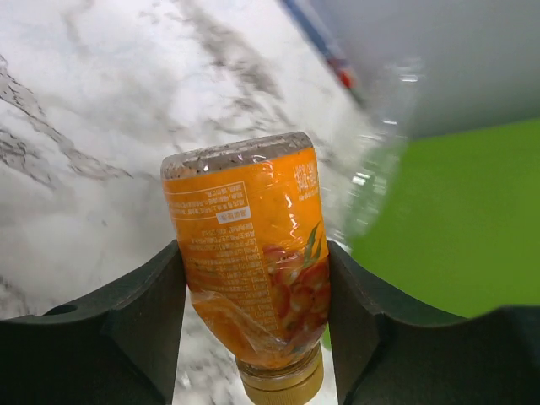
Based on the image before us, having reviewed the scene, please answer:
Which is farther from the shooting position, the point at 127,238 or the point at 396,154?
the point at 396,154

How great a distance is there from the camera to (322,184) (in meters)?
0.329

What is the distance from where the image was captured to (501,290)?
232mm

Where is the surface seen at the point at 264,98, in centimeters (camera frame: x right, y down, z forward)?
(-0.7, -9.0, 27.5)

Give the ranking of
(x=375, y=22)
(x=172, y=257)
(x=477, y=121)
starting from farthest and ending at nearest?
(x=477, y=121) > (x=375, y=22) > (x=172, y=257)

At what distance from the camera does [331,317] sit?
0.404ft

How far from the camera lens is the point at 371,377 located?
0.238 ft

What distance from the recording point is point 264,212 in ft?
0.355

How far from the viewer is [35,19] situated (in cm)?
16.8

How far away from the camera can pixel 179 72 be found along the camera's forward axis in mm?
223

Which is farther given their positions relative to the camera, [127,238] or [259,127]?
[259,127]

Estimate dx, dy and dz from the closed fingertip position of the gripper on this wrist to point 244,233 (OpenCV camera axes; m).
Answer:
(-0.003, -0.010, -0.040)

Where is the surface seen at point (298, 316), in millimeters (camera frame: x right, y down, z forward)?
(9, 40, 119)

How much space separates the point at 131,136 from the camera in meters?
0.202

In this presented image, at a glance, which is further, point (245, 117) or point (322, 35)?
point (322, 35)

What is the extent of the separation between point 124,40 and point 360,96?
10.24 inches

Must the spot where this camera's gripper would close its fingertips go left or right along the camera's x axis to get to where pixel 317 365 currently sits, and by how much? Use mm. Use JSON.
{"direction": "right", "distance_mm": 25}

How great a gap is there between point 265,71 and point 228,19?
48mm

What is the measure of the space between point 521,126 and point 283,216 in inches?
10.65

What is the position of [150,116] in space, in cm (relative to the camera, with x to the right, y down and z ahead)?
(-7.8, -5.7, 21.0)

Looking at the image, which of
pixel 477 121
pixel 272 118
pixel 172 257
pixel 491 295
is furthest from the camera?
pixel 477 121

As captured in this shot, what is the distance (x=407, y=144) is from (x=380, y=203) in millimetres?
72

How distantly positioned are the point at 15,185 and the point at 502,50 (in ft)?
1.231

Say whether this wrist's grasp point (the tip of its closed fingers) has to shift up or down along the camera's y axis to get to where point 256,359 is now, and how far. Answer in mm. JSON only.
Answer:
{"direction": "down", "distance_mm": 38}

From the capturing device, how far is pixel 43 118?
0.171 m

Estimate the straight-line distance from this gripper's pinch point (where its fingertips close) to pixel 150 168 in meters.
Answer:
0.104

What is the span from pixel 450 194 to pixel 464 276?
0.074 metres
